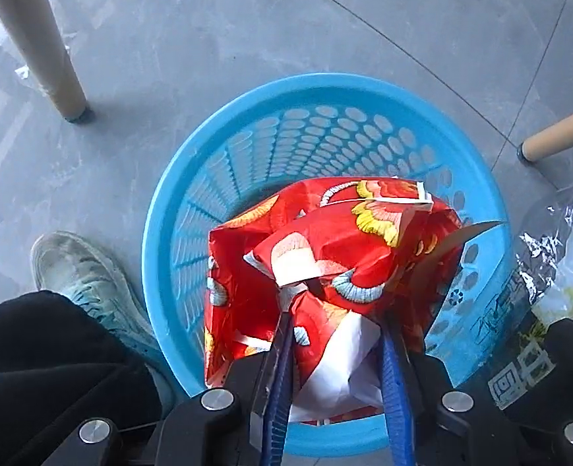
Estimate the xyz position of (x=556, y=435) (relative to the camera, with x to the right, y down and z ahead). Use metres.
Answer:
(0.052, 0.041, 0.060)

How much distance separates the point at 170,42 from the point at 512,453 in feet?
1.833

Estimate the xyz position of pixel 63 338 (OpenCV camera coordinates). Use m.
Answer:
(-0.189, 0.088, 0.296)

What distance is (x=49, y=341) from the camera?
0.281m

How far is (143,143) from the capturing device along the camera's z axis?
1.582 feet

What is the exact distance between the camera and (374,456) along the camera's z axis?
1.704 ft

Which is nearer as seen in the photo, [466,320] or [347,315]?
[347,315]

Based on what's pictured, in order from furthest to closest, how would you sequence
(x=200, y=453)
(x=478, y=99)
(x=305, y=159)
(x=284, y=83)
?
(x=478, y=99)
(x=305, y=159)
(x=284, y=83)
(x=200, y=453)

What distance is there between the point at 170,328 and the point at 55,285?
251 millimetres

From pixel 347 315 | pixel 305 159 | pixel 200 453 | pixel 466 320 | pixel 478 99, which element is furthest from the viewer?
pixel 478 99

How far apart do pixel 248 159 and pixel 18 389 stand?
263 millimetres

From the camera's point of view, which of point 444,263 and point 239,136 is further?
point 239,136

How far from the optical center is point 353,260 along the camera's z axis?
11.3 cm

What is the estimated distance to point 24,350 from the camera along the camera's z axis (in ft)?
0.833

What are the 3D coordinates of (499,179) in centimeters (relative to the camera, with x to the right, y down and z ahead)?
(32.4, -8.3, 55.6)

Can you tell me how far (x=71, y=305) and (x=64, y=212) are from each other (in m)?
0.184

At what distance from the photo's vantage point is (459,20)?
1.809 ft

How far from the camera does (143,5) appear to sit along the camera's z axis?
1.581 feet

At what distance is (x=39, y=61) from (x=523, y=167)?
663 mm

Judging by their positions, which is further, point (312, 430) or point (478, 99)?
point (478, 99)

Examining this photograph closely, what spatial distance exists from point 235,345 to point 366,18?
0.535 m

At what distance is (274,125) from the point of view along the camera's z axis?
0.990 feet

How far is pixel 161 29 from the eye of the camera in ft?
1.595
